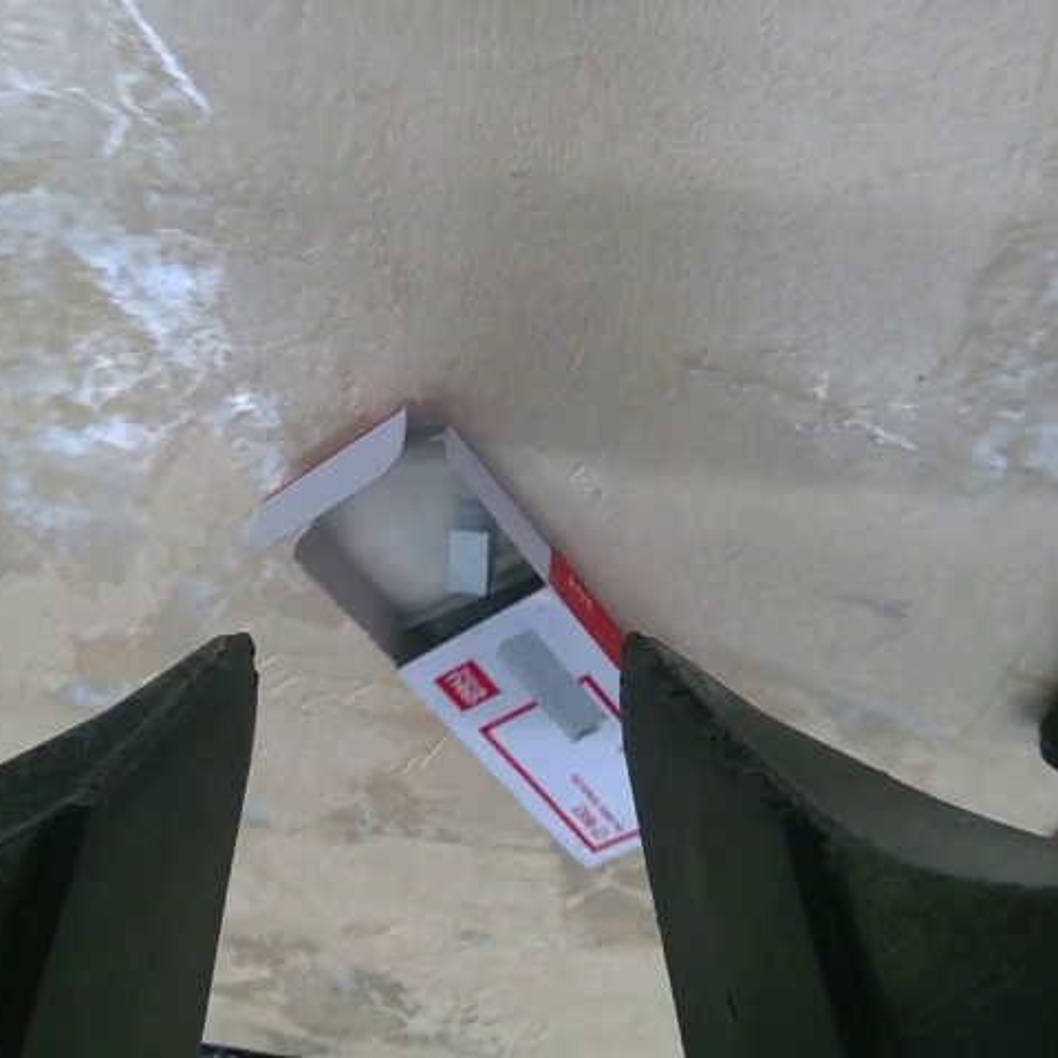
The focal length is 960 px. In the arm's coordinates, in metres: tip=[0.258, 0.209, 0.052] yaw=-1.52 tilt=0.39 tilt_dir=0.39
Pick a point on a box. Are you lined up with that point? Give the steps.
Box: at (422, 549)
Spot straight below the gripper: (458, 600)
Gap right in the picture: about -0.009 m
Gap up in the picture: about 0.003 m
Picture right, in the arm's axes = (cos(yaw), sin(yaw)) = (cos(-1.52), sin(-1.52)) = (0.051, -0.999)
Picture up, in the arm's axes = (-sin(yaw), cos(yaw)) = (0.999, 0.051)
Move = gap right * picture right + gap up * picture up = -0.009 * (0.051, -0.999) + 0.003 * (0.999, 0.051) = (0.003, 0.009) m
New position = tip + move = (0.258, 0.209) + (0.003, 0.009) = (0.261, 0.218) m
Distance to move = sqrt(0.003^2 + 0.009^2) = 0.009 m
Lined up (within 0.02 m)? 0.009 < 0.02, so yes
